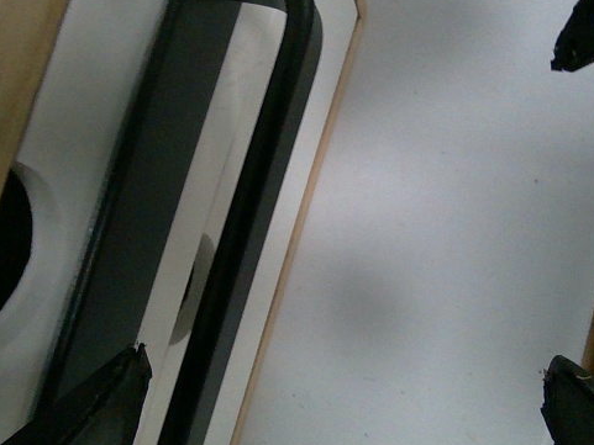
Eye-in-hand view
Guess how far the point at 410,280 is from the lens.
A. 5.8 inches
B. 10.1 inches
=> B. 10.1 inches
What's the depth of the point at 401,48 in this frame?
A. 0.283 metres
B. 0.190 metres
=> A. 0.283 metres
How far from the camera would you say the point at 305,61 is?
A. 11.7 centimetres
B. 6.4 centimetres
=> A. 11.7 centimetres
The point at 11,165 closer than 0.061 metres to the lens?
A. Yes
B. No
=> B. No
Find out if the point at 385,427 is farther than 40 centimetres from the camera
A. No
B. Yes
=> A. No
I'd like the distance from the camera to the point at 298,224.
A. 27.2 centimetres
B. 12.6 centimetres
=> A. 27.2 centimetres
